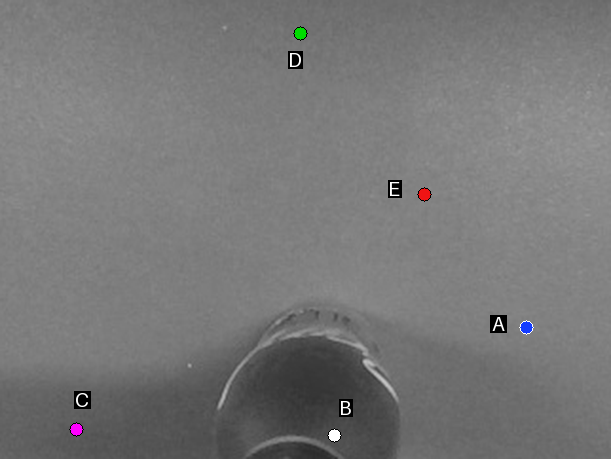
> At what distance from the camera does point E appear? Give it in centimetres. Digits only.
30.9
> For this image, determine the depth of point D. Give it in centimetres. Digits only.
31.3
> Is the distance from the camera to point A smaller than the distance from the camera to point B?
no
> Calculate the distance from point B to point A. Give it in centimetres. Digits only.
17.0
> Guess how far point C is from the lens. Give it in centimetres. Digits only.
31.5
